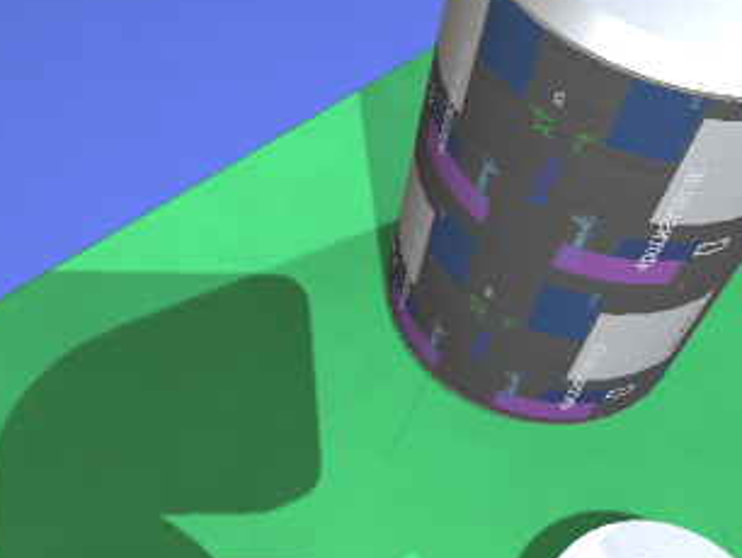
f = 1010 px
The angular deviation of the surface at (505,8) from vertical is 1 deg.
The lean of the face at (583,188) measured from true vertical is 0 deg.
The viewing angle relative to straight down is 37 deg.
